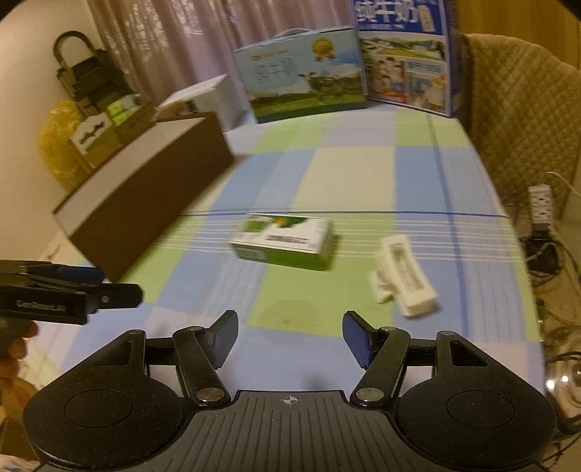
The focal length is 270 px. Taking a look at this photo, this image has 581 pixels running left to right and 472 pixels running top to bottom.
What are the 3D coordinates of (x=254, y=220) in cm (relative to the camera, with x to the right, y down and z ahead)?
(-4.5, -3.9, 33.5)

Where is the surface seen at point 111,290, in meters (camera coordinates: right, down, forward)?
(-0.129, 0.028, 0.165)

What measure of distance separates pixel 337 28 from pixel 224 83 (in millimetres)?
319

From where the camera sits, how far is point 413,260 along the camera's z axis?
0.240 meters

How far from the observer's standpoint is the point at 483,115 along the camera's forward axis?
0.461 meters

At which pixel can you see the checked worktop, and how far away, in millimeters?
(349,171), 399 millimeters

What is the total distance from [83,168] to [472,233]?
176.3 centimetres

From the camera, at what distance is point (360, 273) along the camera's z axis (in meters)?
0.280

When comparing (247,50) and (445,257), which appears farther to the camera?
(247,50)

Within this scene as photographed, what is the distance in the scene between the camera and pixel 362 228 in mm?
320

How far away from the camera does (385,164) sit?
0.389 metres

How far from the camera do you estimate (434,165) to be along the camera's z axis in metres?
0.362

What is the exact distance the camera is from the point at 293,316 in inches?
10.55

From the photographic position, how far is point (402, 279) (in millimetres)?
231

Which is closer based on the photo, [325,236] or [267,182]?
[325,236]

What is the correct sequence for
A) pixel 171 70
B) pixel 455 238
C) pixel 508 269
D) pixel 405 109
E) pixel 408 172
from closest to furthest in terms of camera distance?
pixel 508 269
pixel 455 238
pixel 408 172
pixel 405 109
pixel 171 70

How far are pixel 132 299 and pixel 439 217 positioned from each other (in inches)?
13.26

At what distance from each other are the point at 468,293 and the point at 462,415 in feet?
0.762
